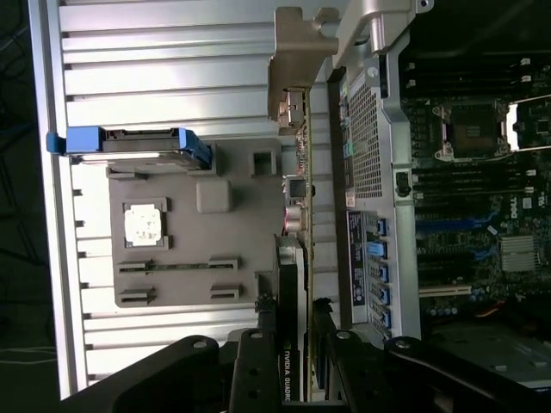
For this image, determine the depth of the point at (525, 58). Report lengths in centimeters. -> About 41.1 cm.
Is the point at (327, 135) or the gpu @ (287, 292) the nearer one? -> The gpu @ (287, 292).
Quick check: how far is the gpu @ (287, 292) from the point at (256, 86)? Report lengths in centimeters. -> About 34.8 cm.
